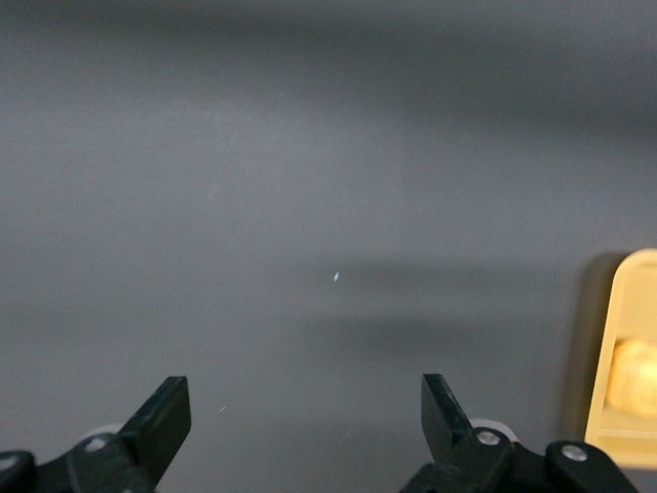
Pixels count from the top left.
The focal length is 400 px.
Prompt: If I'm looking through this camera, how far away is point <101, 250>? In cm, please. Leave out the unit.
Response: 46.3

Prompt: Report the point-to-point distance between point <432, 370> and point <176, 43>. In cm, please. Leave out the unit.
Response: 47.8

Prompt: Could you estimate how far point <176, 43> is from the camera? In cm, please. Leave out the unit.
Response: 42.9

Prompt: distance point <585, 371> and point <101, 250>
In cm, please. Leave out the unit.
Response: 60.6

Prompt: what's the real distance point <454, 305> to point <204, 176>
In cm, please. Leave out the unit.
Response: 32.9

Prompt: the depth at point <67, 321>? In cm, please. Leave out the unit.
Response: 47.6

